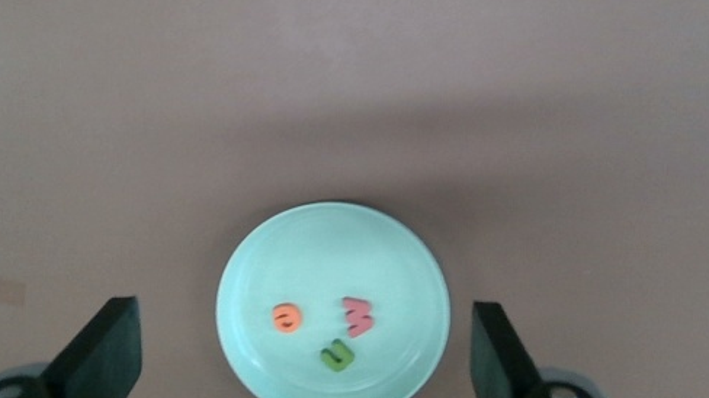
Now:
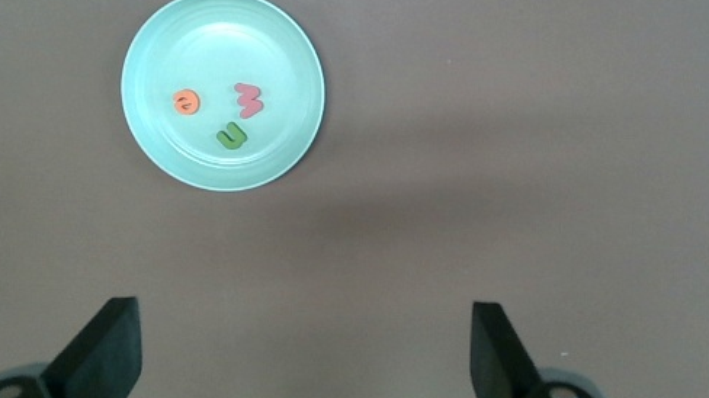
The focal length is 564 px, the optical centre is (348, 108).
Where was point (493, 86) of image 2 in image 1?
[640, 301]
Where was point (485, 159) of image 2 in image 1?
[631, 383]
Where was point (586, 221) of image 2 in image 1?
out of view
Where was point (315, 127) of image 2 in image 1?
[439, 351]
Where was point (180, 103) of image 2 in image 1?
[280, 320]
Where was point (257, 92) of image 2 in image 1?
[368, 306]
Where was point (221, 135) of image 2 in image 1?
[325, 354]
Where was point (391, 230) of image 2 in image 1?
out of view
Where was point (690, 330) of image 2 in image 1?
out of view
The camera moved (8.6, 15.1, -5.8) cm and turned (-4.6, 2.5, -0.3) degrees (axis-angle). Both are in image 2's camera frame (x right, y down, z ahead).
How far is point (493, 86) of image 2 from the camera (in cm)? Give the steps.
In image 1: (640, 301)
Lens distortion: small
Without the rotation = (640, 301) rotated by (4.6, -2.5, 0.3) degrees = (602, 250)
Disparity in y = 250 - 86 = 164 px
Pixels from centre = 250 - 108 = 142 px
Depth = (focal length · move down - pixels from centre · move ahead) / disparity = (564 · 15.1 - 142 · (-5.8)) / 164 = (8516.4 - (-823.6)) / 164 = 9340 / 164 = 57.0 cm
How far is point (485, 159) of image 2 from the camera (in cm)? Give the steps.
In image 1: (631, 383)
Lens distortion: small
Without the rotation = (631, 383) rotated by (4.6, -2.5, 0.3) degrees = (591, 325)
Disparity in y = 325 - 159 = 166 px
Pixels from centre = 325 - 108 = 217 px
Depth = (focal length · move down - pixels from centre · move ahead) / disparity = (564 · 15.1 - 217 · (-5.8)) / 166 = (8516.4 - (-1258.6)) / 166 = 9775 / 166 = 58.9 cm
